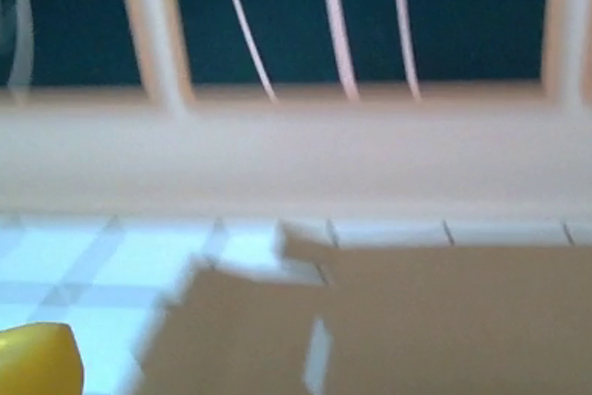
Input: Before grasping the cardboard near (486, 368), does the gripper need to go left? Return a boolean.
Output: false
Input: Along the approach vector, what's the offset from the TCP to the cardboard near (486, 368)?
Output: approx. 20.1 centimetres
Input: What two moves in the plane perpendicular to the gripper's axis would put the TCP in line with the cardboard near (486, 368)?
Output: right 7.7 centimetres, down 22.6 centimetres
